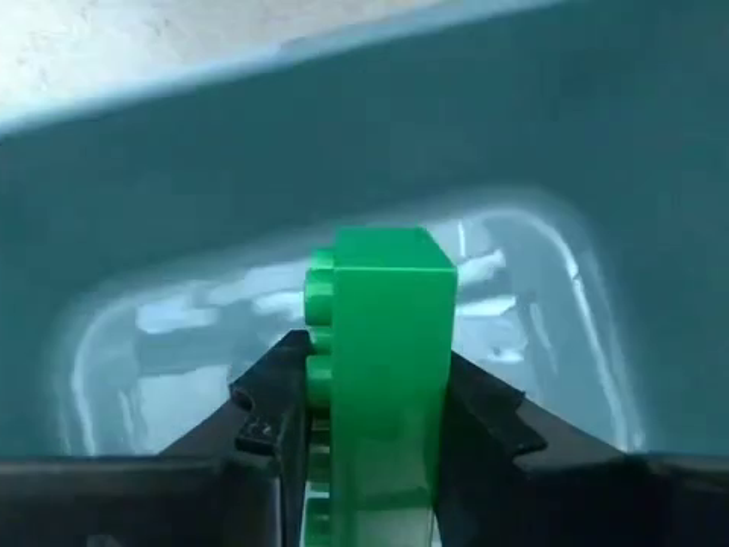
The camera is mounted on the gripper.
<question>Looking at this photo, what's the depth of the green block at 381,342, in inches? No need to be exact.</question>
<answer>about 3 in</answer>
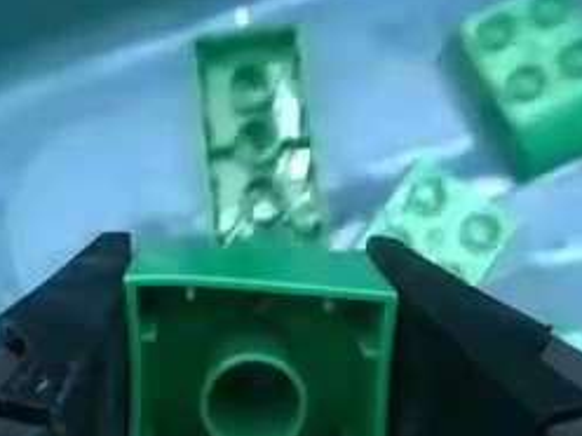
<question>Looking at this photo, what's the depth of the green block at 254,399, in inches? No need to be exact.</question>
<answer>about 4 in</answer>
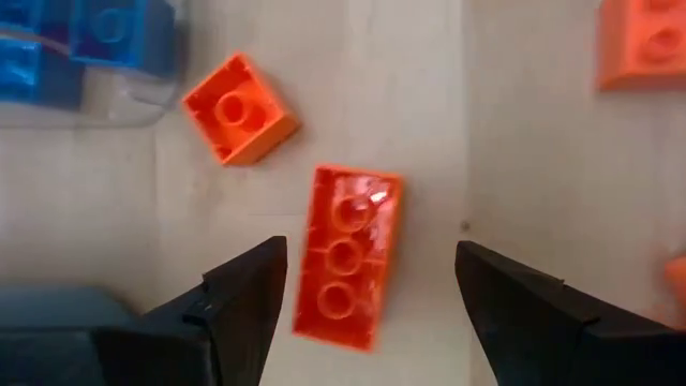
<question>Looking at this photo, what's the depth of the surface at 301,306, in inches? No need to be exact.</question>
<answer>about 5 in</answer>
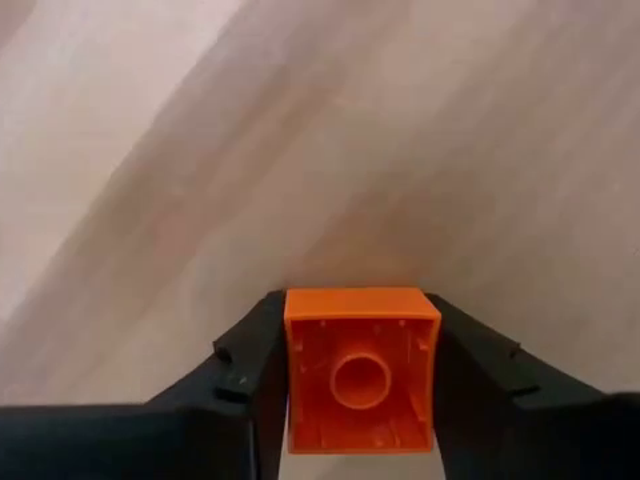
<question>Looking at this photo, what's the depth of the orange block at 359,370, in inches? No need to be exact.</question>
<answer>about 4 in</answer>
